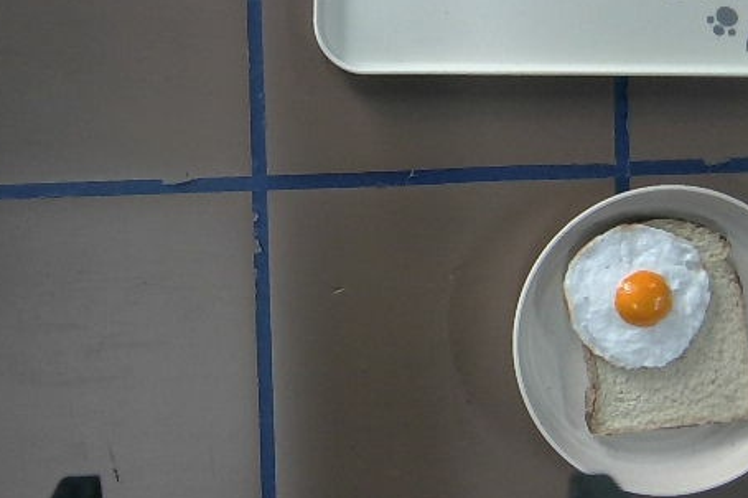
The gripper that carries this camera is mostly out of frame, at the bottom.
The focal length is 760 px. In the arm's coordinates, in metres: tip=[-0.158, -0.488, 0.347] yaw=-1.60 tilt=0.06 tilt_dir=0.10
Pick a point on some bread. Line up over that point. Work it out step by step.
Bread: at (705, 386)
Spot straight below the gripper: (293, 284)
Gap right in the image ≈ 0.267 m
Gap up in the image ≈ -0.065 m
Image right, in the arm's axes = (cos(yaw), sin(yaw)) = (cos(-1.60), sin(-1.60)) = (-0.029, -1.000)
Image up, in the arm's axes = (-sin(yaw), cos(yaw)) = (1.000, -0.029)
Move = gap right × image right + gap up × image up = 0.267 × (-0.029, -1.000) + (-0.065) × (1.000, -0.029) = (-0.073, -0.265) m
Target = tip + move = (-0.158, -0.488) + (-0.073, -0.265) = (-0.231, -0.753) m
Length of the move = √((-0.073)² + (-0.265)²) = 0.275 m
Already lined up (within 0.02 m)? 0.275 ≥ 0.02, so no
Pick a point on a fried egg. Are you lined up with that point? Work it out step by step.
Fried egg: at (636, 282)
Spot straight below the gripper: (293, 284)
Gap right in the image ≈ 0.214 m
Gap up in the image ≈ 0.004 m
Image right, in the arm's axes = (cos(yaw), sin(yaw)) = (cos(-1.60), sin(-1.60)) = (-0.029, -1.000)
Image up, in the arm's axes = (-sin(yaw), cos(yaw)) = (1.000, -0.029)
Move = gap right × image right + gap up × image up = 0.214 × (-0.029, -1.000) + 0.004 × (1.000, -0.029) = (-0.002, -0.214) m
Target = tip + move = (-0.158, -0.488) + (-0.002, -0.214) = (-0.160, -0.702) m
Length of the move = √((-0.002)² + (-0.214)²) = 0.214 m
Lined up (within 0.02 m)? 0.214 ≥ 0.02, so no
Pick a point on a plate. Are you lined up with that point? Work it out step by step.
Plate: at (684, 460)
Spot straight below the gripper: (293, 284)
Gap right in the image ≈ 0.258 m
Gap up in the image ≈ -0.117 m
Image right, in the arm's axes = (cos(yaw), sin(yaw)) = (cos(-1.60), sin(-1.60)) = (-0.029, -1.000)
Image up, in the arm's axes = (-sin(yaw), cos(yaw)) = (1.000, -0.029)
Move = gap right × image right + gap up × image up = 0.258 × (-0.029, -1.000) + (-0.117) × (1.000, -0.029) = (-0.124, -0.255) m
Target = tip + move = (-0.158, -0.488) + (-0.124, -0.255) = (-0.282, -0.743) m
Length of the move = √((-0.124)² + (-0.255)²) = 0.284 m
Lined up (within 0.02 m)? 0.284 ≥ 0.02, so no
